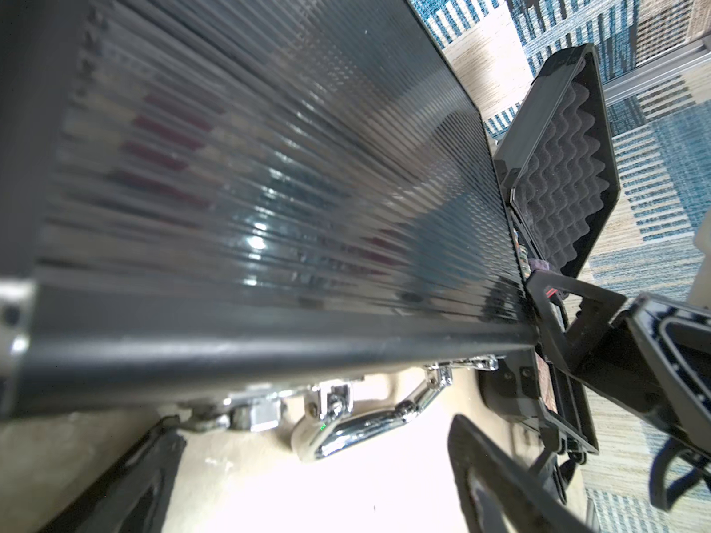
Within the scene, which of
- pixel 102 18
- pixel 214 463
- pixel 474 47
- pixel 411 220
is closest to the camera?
pixel 102 18

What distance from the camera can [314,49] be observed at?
0.365 feet

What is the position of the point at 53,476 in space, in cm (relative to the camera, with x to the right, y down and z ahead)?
(-7.5, 4.9, 6.5)

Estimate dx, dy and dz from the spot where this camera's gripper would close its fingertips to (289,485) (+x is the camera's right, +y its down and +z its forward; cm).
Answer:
(-1.4, 3.5, 2.5)

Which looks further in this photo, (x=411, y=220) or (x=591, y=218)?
(x=591, y=218)

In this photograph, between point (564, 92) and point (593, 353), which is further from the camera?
point (564, 92)

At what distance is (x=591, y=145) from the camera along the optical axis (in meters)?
0.505

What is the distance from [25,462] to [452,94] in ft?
0.962

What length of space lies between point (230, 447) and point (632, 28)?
31.02 inches

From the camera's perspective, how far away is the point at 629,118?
0.704 meters

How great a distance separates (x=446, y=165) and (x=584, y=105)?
1.350 feet

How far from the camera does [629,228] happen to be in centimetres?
68.0

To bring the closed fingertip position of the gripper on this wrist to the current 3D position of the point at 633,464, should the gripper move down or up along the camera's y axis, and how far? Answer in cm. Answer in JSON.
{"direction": "down", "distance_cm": 29.7}

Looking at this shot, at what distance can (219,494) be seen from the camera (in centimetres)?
9.7

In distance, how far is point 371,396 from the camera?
6.90 inches

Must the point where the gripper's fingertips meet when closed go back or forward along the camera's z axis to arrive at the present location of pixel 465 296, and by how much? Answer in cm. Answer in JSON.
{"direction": "forward", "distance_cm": 6.7}

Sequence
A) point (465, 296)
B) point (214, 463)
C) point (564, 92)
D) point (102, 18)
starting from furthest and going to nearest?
1. point (564, 92)
2. point (465, 296)
3. point (214, 463)
4. point (102, 18)

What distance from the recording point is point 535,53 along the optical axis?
1.800 feet

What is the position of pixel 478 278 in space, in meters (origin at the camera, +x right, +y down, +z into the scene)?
(0.069, 0.006, 0.184)

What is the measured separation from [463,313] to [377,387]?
68mm

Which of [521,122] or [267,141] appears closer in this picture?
[267,141]

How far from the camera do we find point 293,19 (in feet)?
0.342

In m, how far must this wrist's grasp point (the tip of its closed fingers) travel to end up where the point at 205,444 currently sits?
0.039

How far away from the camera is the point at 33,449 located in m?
0.064

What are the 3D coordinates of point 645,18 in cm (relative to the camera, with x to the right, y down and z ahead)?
(45.5, -37.0, 53.4)

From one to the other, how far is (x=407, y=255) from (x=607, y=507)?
0.832 m

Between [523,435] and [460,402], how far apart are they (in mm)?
178
